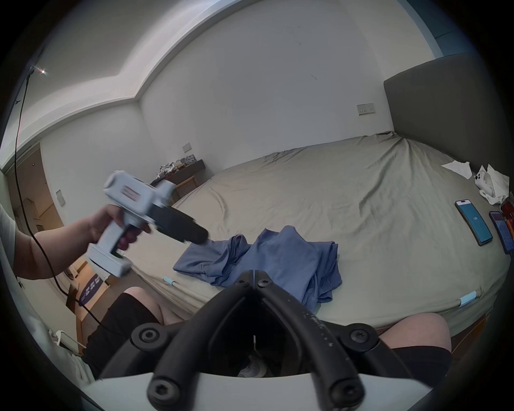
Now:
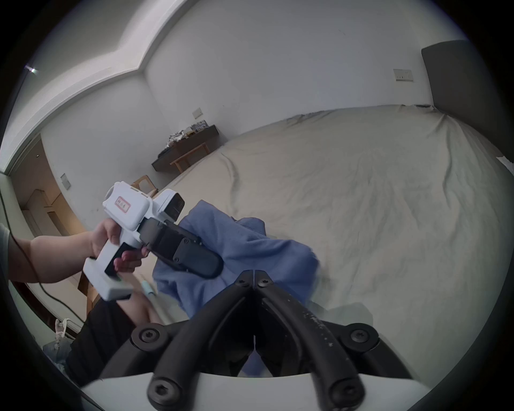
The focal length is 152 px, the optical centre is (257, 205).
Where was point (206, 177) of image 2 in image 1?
[201, 208]
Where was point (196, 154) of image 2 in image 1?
[186, 186]
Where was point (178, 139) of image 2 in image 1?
[169, 170]
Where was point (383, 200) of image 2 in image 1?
[314, 217]
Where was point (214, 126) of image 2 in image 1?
[201, 160]
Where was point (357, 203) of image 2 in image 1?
[298, 220]
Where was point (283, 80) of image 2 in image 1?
[262, 122]
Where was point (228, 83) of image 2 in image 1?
[215, 123]
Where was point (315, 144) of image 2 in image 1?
[282, 182]
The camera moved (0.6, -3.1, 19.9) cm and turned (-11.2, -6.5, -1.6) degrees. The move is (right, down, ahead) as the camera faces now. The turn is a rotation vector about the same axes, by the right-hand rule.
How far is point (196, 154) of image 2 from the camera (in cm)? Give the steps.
Same point in image 1: (186, 186)
Lens distortion: too large to triangulate
Depth by eye ≈ 156.7 cm
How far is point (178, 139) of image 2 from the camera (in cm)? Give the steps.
Same point in image 1: (169, 170)
Lens distortion: too large to triangulate
Depth by eye ≈ 167.0 cm
